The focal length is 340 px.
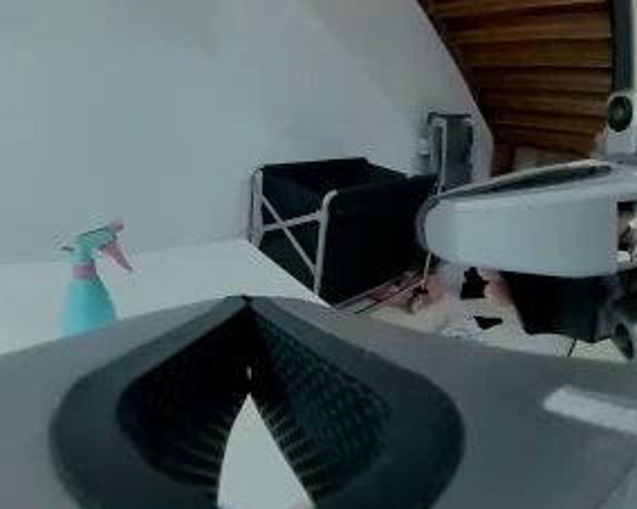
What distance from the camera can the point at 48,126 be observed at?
0.919 meters

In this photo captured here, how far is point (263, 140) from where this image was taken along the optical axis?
5.027ft

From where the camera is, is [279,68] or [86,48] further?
[279,68]

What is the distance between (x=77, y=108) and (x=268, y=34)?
3.024ft

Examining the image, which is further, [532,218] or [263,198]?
[263,198]

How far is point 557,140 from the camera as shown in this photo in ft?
8.999

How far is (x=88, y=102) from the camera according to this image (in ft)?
3.186

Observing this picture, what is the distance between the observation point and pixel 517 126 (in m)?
2.912

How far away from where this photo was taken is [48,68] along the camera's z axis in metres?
0.822

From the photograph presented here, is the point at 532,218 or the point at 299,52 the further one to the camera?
the point at 299,52

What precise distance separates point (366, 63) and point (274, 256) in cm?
123.3

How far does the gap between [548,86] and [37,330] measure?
3.152m

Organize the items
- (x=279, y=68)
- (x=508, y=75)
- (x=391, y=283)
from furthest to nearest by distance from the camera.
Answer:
(x=508, y=75)
(x=391, y=283)
(x=279, y=68)

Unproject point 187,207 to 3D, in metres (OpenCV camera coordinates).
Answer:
(-0.577, -0.189, 1.425)

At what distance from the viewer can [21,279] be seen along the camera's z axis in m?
0.519

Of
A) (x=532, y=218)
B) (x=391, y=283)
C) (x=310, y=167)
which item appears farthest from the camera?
(x=391, y=283)

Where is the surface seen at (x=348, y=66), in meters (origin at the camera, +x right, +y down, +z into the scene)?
(0.205, -1.027, 1.699)

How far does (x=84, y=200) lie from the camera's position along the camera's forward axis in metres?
1.127

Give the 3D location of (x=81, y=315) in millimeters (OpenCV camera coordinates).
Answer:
(-282, 93, 371)

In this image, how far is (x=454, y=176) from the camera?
94.48 inches

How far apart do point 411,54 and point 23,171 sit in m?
2.323

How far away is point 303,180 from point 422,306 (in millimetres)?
991

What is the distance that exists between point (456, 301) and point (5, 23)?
258.6 centimetres
